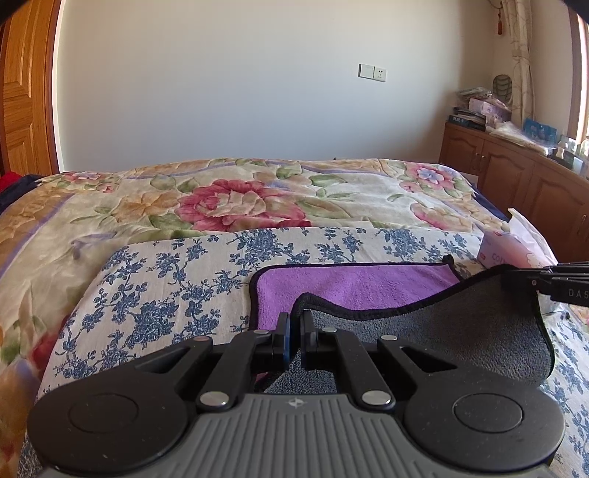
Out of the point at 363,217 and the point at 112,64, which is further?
the point at 112,64

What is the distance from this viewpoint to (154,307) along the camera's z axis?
256mm

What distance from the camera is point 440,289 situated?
310mm

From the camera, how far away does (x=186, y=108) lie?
1232 millimetres

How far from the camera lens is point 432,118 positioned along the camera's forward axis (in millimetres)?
1451

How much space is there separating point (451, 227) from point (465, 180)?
444 mm

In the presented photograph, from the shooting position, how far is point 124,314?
24.0 cm

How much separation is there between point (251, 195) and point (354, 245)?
0.284m

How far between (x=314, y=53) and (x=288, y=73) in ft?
0.615

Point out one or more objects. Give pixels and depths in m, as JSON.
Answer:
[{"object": "blue-flowered cloth", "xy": [155, 294], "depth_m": 0.274}, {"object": "towel", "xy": [353, 285], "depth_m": 0.309}]

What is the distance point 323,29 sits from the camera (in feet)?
3.602

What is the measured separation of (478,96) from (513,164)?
55.8 cm

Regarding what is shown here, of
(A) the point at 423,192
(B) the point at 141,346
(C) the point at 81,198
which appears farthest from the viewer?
(A) the point at 423,192

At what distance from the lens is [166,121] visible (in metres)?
1.245

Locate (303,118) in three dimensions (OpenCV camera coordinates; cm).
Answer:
(3.4, -75.1, 137.7)

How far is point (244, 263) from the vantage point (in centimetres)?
34.1

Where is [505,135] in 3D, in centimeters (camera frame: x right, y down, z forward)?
(107.8, -61.8, 101.5)

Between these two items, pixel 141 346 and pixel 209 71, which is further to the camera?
pixel 209 71
